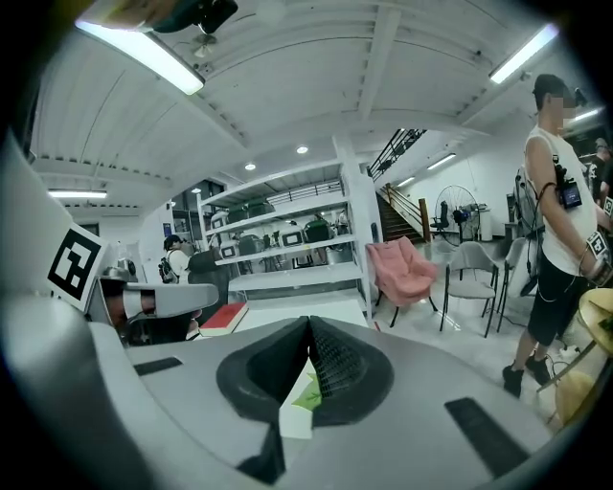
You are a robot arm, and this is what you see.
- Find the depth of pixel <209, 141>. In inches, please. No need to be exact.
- 67 inches
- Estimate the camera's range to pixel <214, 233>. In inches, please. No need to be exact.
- 67 inches
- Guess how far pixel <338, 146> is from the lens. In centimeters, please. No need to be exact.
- 188 centimeters
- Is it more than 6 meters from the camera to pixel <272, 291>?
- nope
